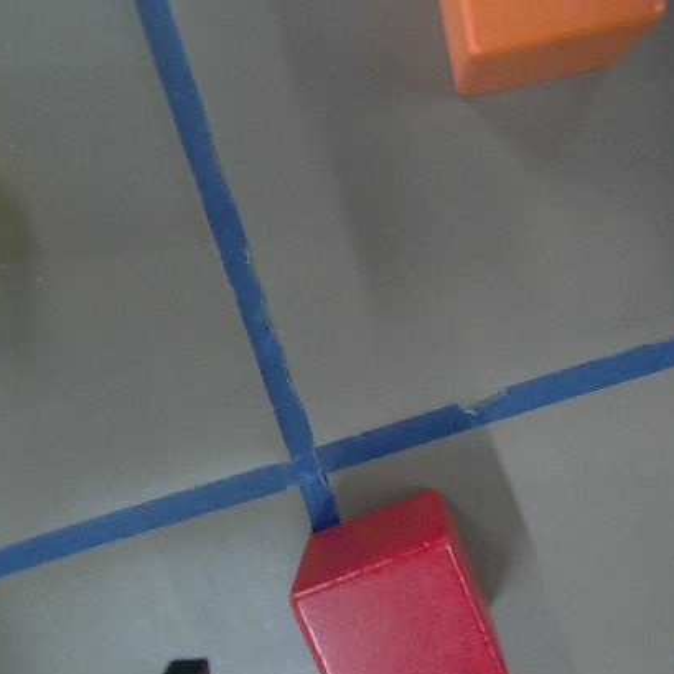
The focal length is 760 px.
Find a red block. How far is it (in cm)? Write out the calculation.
Location: (388, 605)
Endpoints: (310, 649), (476, 585)
Size in the image = sqrt((476 - 310)**2 + (649 - 585)**2) = 178 px
Real size ~ 5.0 cm
Distance = focal length * real size / size in the image = 760 * 5.0 / 178 = 21.3 cm
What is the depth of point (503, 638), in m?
0.264
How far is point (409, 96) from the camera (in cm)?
23.7
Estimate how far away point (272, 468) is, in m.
0.257
